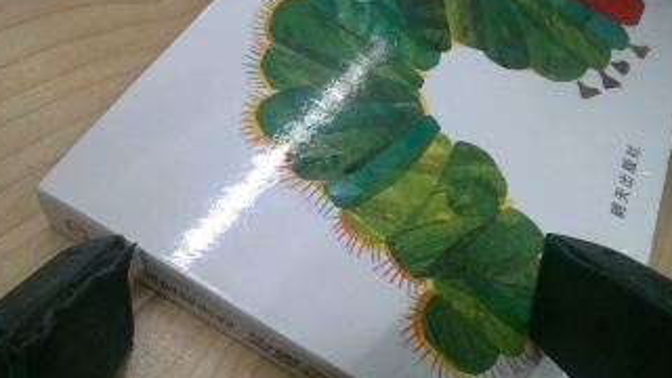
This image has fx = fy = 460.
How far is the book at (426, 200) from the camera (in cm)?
10.7
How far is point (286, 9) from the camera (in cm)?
12.1
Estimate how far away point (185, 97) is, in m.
0.101
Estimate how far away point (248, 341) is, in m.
0.102
